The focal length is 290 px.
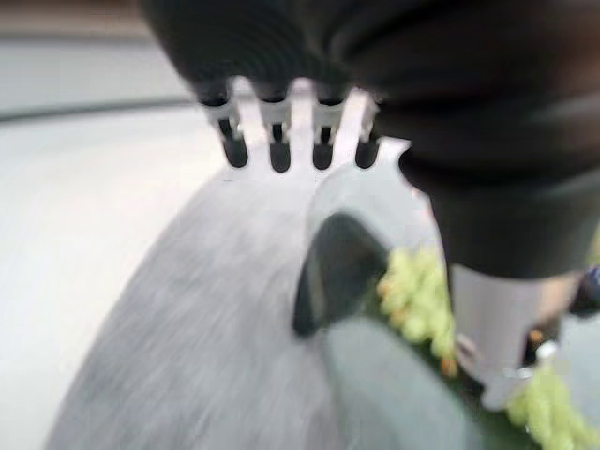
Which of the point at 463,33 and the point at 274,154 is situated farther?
the point at 274,154

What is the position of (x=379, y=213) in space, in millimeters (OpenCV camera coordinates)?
(130, -47, 513)

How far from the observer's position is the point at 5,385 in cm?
48.9

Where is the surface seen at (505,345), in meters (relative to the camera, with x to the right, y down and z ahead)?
(0.050, 0.026, 0.073)

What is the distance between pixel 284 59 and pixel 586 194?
0.068m

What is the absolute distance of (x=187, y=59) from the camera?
78 millimetres

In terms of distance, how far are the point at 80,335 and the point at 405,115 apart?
28.12 inches

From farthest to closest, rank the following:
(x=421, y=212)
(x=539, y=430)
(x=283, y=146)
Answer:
(x=421, y=212)
(x=539, y=430)
(x=283, y=146)

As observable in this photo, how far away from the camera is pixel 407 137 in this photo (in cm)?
6.1

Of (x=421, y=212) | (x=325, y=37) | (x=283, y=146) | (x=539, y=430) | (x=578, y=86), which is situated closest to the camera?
(x=578, y=86)

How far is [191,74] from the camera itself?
0.281 ft

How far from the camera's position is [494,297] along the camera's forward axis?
2.52 inches

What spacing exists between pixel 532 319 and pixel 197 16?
0.321 feet

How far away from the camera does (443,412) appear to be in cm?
31.3

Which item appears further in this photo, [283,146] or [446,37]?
[283,146]

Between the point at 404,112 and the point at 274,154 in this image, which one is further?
the point at 274,154

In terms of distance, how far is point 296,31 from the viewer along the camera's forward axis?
65 mm

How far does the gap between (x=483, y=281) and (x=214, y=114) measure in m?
0.112

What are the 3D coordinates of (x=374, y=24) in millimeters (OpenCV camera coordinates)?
(11, -35, 47)

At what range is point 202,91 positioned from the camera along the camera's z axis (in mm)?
98

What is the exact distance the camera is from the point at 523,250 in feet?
0.172

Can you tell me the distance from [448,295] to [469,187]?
0.123 ft

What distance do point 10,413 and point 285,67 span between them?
696mm
